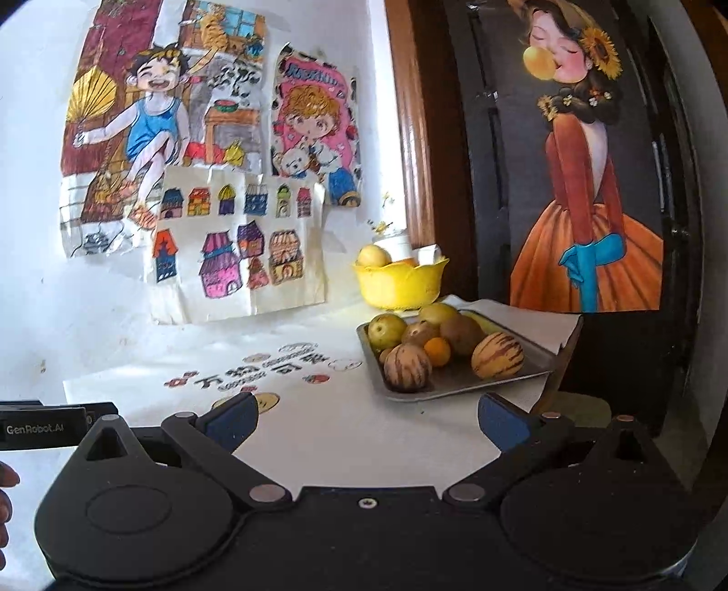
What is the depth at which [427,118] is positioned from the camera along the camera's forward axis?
0.729 metres

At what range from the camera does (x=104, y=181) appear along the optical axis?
0.361m

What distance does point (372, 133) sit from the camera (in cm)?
77.9

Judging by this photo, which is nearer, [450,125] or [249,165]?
[249,165]

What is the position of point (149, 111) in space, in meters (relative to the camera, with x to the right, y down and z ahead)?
(-0.348, -0.322, 0.383)

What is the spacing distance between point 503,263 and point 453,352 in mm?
645

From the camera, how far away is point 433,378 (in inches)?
13.96

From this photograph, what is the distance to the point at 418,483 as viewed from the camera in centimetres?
19.5

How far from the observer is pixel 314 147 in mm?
658

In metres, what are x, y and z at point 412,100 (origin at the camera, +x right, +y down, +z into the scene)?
(0.110, -0.529, 0.716)

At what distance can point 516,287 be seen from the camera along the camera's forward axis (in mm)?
944

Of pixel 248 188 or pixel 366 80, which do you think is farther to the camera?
pixel 366 80

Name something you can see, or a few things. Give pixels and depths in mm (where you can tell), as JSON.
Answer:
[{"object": "metal tray", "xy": [532, 358], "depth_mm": 358}, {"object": "small orange", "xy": [437, 351]}, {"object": "pale round fruit", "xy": [372, 255], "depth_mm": 643}, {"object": "yellow bowl", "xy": [401, 283], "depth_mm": 650}, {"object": "striped melon", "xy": [497, 355], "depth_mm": 301}, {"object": "green apple", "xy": [386, 332], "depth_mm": 434}]

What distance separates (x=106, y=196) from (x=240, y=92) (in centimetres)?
31.4

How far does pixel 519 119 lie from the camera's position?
825 mm

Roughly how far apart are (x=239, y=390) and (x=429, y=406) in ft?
0.672

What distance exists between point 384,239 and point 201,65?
50.8 cm

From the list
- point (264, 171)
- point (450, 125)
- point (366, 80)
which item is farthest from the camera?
point (450, 125)
